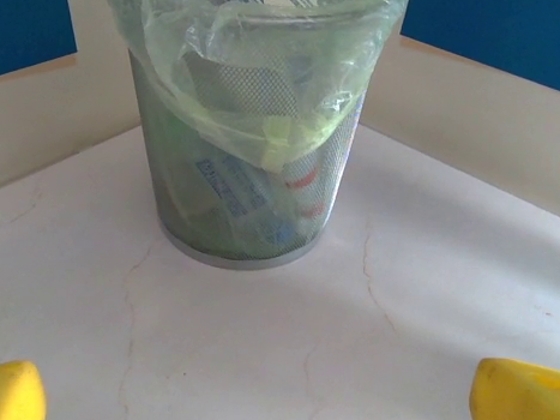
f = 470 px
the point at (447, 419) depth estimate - 41.8 centimetres.
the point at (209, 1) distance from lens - 35.7 centimetres.
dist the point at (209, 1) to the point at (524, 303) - 44.5 centimetres.
